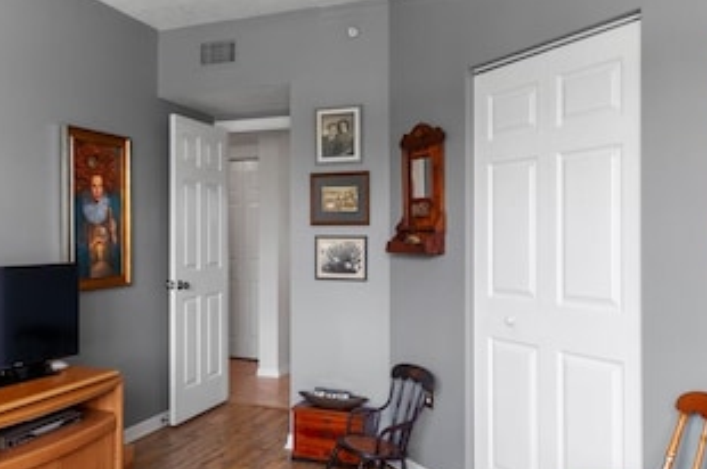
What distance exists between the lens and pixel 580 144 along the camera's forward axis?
304cm

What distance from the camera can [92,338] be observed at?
12.8ft

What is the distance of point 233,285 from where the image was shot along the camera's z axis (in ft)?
24.9

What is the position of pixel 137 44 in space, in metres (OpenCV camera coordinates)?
(-1.51, -1.33, 4.41)

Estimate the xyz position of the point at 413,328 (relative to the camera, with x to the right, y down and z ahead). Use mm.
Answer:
(322, 561, 3986)

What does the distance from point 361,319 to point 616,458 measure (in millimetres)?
1730

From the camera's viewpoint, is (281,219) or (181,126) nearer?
(181,126)

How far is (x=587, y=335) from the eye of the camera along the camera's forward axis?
3002 millimetres

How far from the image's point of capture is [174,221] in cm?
457

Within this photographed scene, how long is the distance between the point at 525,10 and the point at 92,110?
249 centimetres

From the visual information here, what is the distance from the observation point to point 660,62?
8.81ft

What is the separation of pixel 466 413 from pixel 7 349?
92.4 inches

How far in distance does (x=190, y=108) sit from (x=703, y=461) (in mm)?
3959

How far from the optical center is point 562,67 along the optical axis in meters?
3.12

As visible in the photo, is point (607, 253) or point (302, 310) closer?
point (607, 253)

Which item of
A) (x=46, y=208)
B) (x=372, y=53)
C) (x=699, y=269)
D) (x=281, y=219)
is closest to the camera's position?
(x=699, y=269)

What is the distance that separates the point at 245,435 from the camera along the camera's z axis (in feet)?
14.9

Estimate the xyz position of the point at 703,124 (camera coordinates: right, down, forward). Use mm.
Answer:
(1152, -370, 2537)

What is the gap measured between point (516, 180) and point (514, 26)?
2.36ft

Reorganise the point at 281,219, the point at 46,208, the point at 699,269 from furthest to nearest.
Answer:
the point at 281,219 → the point at 46,208 → the point at 699,269

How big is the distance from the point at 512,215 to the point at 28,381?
246 cm

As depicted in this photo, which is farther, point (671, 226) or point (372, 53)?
point (372, 53)

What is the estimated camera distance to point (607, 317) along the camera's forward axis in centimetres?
292
